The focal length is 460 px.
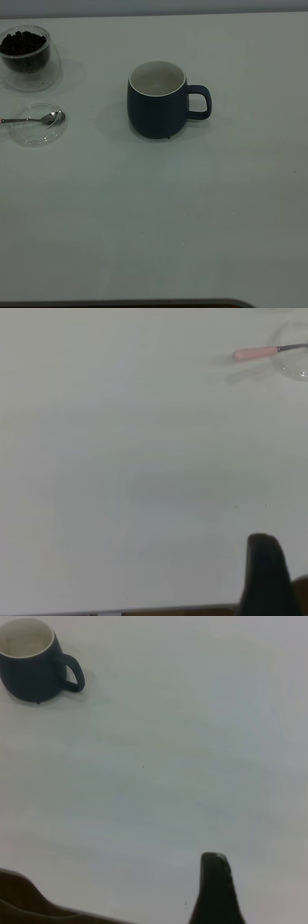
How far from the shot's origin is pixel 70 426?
0.551 m

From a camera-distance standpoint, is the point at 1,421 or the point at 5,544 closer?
the point at 5,544

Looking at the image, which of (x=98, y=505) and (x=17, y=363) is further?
(x=17, y=363)

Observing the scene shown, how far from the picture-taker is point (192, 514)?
49.2cm

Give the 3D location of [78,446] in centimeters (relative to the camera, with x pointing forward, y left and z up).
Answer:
(53.9, 8.6, 1.8)

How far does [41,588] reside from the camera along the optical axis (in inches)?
18.72

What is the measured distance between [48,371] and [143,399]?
126 mm

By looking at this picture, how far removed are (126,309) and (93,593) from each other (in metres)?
0.366

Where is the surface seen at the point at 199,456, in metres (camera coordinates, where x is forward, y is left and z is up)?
(0.521, -0.051, 0.006)

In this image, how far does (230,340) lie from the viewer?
586mm

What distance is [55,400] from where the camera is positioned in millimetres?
569

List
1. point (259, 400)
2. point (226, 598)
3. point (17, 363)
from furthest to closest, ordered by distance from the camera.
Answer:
1. point (17, 363)
2. point (259, 400)
3. point (226, 598)

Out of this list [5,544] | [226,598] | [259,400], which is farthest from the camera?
[259,400]

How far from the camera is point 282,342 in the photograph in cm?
57.7

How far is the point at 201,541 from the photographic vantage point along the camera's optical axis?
47.9 centimetres

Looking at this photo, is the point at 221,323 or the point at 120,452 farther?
the point at 221,323

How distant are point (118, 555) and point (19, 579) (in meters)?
0.100

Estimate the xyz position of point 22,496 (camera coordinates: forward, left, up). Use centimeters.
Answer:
(51.9, 14.1, -3.7)

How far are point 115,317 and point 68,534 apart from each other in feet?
0.967

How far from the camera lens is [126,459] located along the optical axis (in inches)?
20.74

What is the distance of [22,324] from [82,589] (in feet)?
1.164

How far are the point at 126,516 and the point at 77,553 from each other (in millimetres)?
62

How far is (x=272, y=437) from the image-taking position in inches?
20.55
